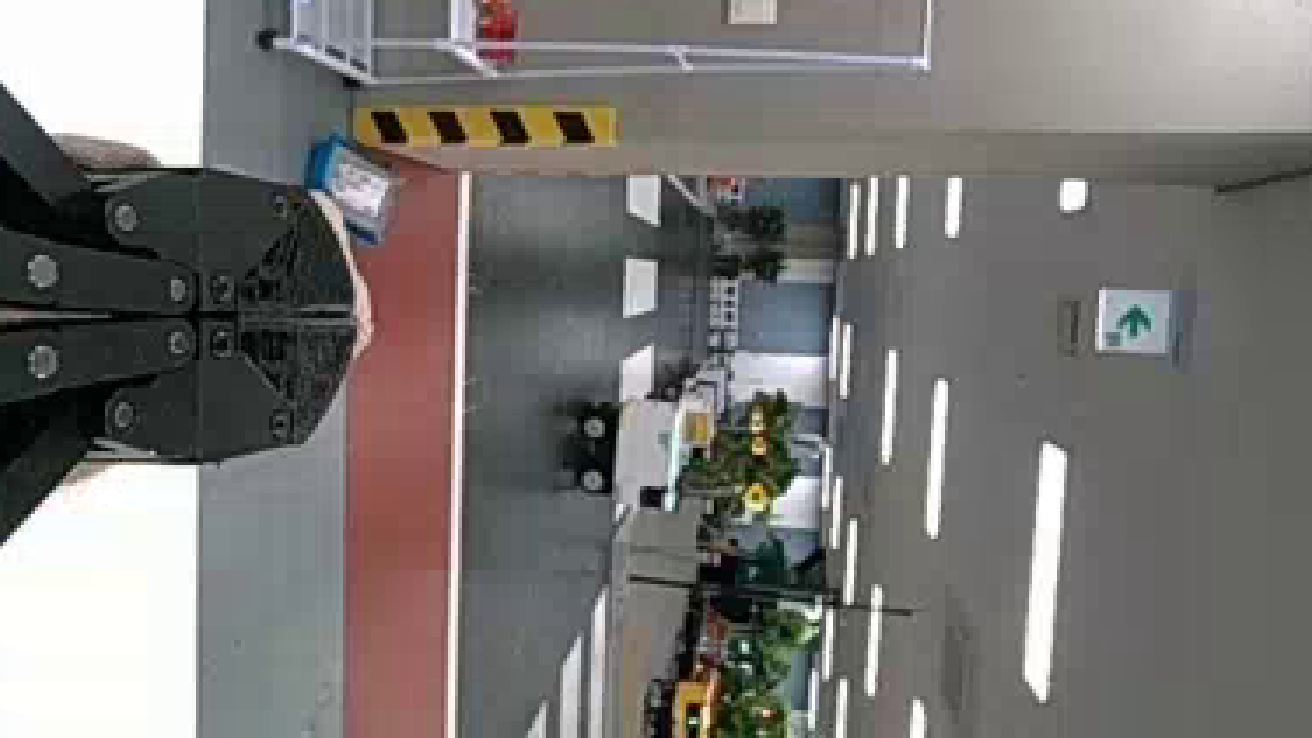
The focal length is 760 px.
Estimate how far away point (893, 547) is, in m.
7.711
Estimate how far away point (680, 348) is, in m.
11.034
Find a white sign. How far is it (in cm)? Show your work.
Location: (1135, 309)
Opposite edges: (1135, 292), (1135, 351)
Size in the image = 351 − 292 = 59 px
True size ≈ 21.1 cm
Depth = focal length × true size ÷ size in the image = 760 × 21.1 ÷ 59 = 271.8 cm
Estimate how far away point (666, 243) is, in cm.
927.3
